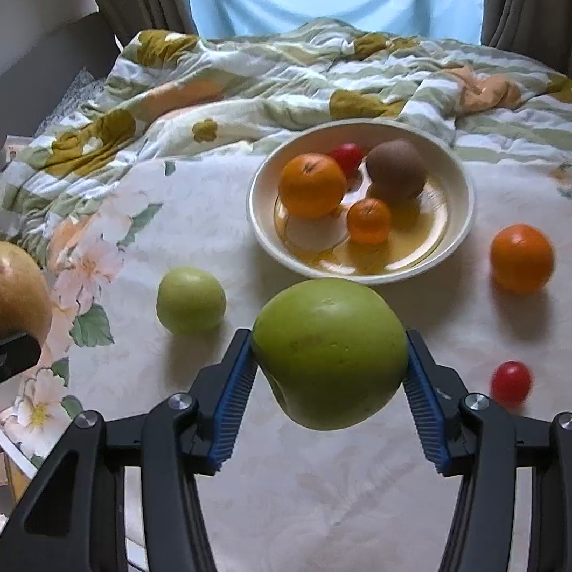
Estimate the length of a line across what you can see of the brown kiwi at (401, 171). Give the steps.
Actual span ≈ 5.2 cm
Edges: (369, 177), (426, 168)
Apparent span = sqrt((426 - 369)^2 + (177 - 168)^2) = 58 px
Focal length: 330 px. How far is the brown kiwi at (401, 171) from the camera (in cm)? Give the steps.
Depth = focal length * actual span / apparent span = 330 * 5.2 / 58 = 29.6 cm
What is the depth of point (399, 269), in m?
0.26
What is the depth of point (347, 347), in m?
0.09
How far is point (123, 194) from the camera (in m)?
0.37
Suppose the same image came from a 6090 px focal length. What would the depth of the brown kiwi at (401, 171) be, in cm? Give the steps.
Depth = focal length * actual span / apparent span = 6090 * 5.2 / 58 = 546.0 cm
